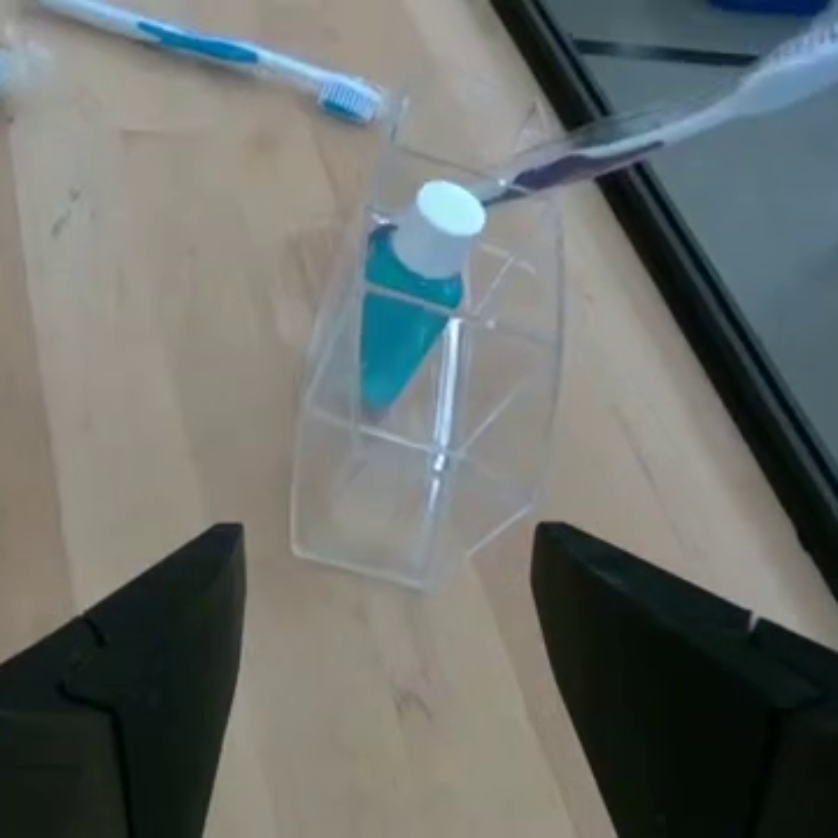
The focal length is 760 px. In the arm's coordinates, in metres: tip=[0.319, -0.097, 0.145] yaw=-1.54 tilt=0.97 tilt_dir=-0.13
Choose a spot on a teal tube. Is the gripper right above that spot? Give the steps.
Teal tube: at (399, 308)
Going straight down, the gripper lands at: (240, 747)
Offset right in the image: about 0.036 m
Offset up in the image: about 0.125 m
Image right, in the arm's axes = (cos(yaw), sin(yaw)) = (cos(-1.54), sin(-1.54)) = (0.031, -1.000)
Image up, in the arm's axes = (-sin(yaw), cos(yaw)) = (1.000, 0.031)
Move = offset right * image right + offset up * image up = 0.036 * (0.031, -1.000) + 0.125 * (1.000, 0.031) = (0.126, -0.032) m
New position = tip + move = (0.319, -0.097) + (0.126, -0.032) = (0.445, -0.129) m
Distance to move = sqrt(0.126^2 + (-0.032)^2) = 0.130 m
Lined up (within 0.02 m)? 0.130 >= 0.02, so no
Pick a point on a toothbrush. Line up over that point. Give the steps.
Toothbrush: at (685, 115)
Going straight down, the gripper lands at: (240, 747)
Offset right in the image: about 0.112 m
Offset up in the image: about 0.167 m
Image right, in the arm's axes = (cos(yaw), sin(yaw)) = (cos(-1.54), sin(-1.54)) = (0.031, -1.000)
Image up, in the arm's axes = (-sin(yaw), cos(yaw)) = (1.000, 0.031)
Move = offset right * image right + offset up * image up = 0.112 * (0.031, -1.000) + 0.167 * (1.000, 0.031) = (0.170, -0.107) m
New position = tip + move = (0.319, -0.097) + (0.170, -0.107) = (0.489, -0.204) m
Distance to move = sqrt(0.170^2 + (-0.107)^2) = 0.201 m
Lined up before the move (within 0.02 m)? 0.201 >= 0.02, so no
